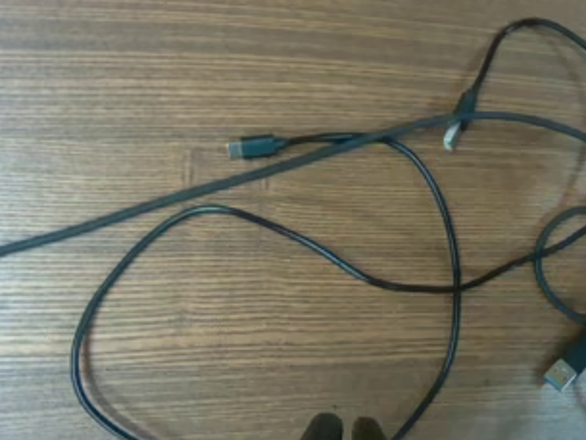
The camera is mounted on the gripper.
Where along the depth axis is the surface at (561, 202), counting from the camera, in cm? Number only.
33.2
Where along the depth axis is the surface at (329, 31), counting from the camera, in cm? Number only.
31.9
Where along the depth axis is the surface at (231, 308), counting from the camera, in cm? Number only.
29.8
Where along the depth axis is the surface at (164, 72), counting from the camera, in cm? Number only.
30.4
